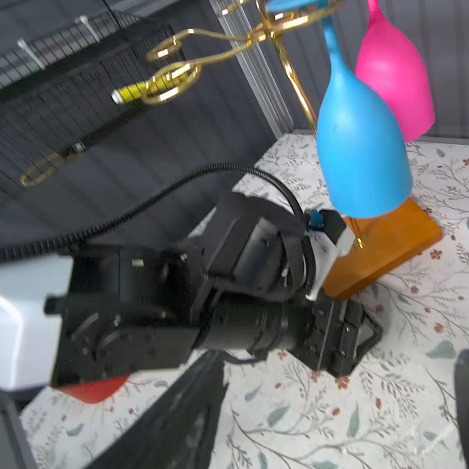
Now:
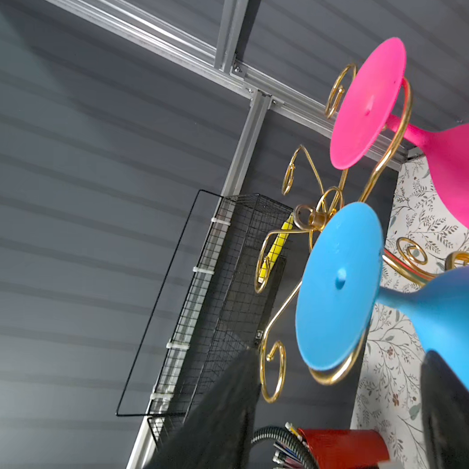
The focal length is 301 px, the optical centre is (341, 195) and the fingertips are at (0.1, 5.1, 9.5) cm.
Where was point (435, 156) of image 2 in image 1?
[375, 29]
